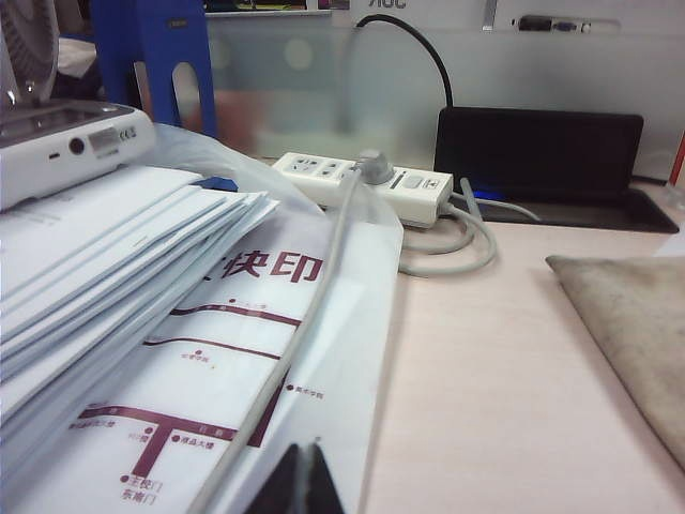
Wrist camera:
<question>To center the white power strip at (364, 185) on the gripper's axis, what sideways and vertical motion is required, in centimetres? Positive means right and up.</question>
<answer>[2, -9]</answer>
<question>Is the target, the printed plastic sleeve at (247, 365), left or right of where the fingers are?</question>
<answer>left</answer>
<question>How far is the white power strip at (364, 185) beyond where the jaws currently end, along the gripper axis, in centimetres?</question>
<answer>38</answer>
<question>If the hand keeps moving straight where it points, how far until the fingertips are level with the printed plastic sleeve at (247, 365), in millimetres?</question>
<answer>145</answer>
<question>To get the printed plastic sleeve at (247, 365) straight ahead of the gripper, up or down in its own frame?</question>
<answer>down</answer>
